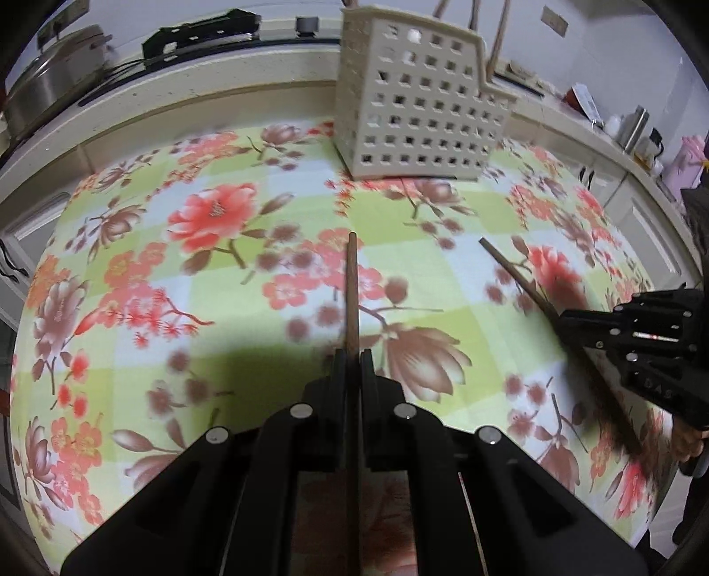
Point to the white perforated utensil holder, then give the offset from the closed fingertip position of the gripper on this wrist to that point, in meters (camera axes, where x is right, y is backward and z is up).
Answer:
[416,110], offset (0.048, -0.038, 0.171)

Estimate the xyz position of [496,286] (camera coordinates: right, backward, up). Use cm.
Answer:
(10.2, -17.6, 0.4)

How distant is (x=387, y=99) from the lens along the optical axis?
6.15 inches

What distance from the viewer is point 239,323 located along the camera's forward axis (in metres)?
0.141

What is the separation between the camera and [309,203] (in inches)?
7.82

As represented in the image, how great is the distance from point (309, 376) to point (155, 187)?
0.765 feet

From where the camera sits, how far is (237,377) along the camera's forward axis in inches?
4.90

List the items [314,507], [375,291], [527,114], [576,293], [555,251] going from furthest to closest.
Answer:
[527,114]
[555,251]
[576,293]
[375,291]
[314,507]

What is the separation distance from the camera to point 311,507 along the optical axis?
9.5cm

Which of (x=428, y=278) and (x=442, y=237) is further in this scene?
(x=442, y=237)

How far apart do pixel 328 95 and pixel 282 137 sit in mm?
78

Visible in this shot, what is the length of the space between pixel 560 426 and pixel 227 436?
0.185 m

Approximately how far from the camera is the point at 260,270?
161 millimetres

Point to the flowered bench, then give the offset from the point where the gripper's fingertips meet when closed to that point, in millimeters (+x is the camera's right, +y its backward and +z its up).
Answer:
[132,265], offset (-161, -20, 54)

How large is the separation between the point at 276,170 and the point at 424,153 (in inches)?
5.11

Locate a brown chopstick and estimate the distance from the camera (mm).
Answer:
(352,288), 157 mm

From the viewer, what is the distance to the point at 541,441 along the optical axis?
0.386 ft

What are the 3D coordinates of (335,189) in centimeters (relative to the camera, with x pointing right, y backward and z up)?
(-1.4, -21.1, 8.4)

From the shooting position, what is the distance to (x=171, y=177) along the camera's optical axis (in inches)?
8.18
